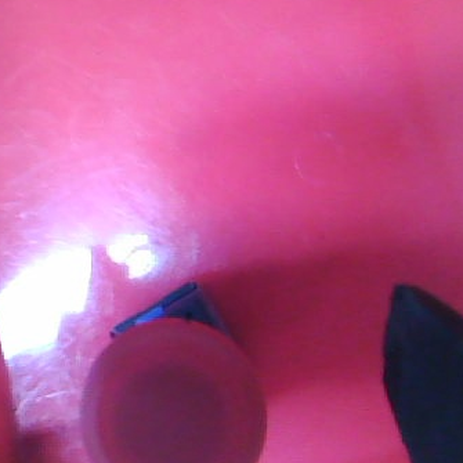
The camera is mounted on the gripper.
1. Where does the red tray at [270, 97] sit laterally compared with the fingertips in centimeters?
3.5 cm right.
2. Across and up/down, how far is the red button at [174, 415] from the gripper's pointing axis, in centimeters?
0.2 cm right / 2.3 cm down.
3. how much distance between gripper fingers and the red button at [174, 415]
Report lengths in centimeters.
2.5 cm.
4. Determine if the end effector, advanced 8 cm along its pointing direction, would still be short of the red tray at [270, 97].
Yes.
